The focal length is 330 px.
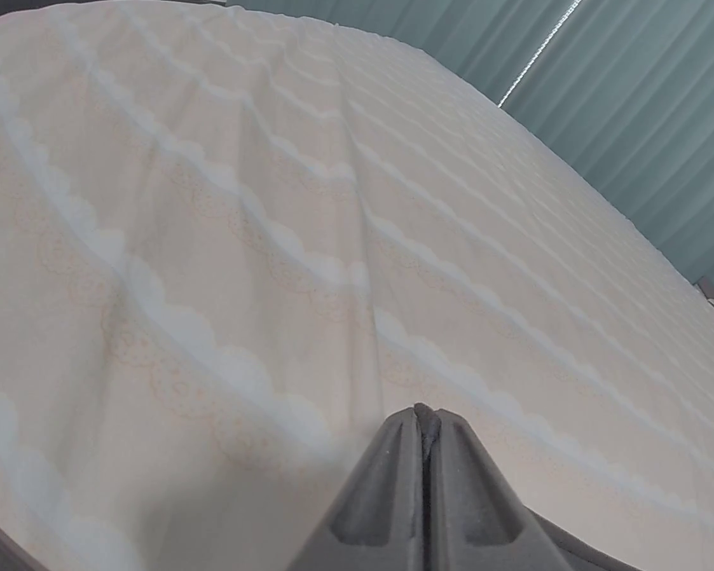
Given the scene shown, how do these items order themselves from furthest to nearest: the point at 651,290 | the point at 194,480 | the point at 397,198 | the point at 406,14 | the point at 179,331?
the point at 406,14, the point at 651,290, the point at 397,198, the point at 179,331, the point at 194,480

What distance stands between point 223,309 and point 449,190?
0.801ft

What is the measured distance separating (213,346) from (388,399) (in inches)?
3.04

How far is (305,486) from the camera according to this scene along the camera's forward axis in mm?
112

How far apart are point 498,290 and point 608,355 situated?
144 millimetres

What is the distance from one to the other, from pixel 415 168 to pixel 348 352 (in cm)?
21.6

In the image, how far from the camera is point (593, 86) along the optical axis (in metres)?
0.979

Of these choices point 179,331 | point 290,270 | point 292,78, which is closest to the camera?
point 179,331

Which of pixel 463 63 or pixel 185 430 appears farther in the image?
pixel 463 63

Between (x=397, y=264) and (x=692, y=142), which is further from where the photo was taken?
(x=692, y=142)

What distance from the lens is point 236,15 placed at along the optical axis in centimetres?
35.9

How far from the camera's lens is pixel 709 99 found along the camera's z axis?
0.725 meters

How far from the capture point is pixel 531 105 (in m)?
1.155

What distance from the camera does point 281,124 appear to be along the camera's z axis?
252 millimetres

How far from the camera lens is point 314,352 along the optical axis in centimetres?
14.8

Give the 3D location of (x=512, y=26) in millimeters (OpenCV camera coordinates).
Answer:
(607, -1083, 1020)

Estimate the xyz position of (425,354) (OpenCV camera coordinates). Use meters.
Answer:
(0.035, 0.037, 0.172)

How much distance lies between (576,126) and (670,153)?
0.454m

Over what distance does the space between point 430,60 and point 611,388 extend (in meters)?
0.995

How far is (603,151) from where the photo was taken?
3.582 ft

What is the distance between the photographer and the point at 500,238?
29.1 cm

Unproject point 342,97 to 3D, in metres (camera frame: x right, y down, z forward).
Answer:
(-0.022, -0.197, 0.320)

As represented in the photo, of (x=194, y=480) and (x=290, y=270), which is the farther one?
(x=290, y=270)
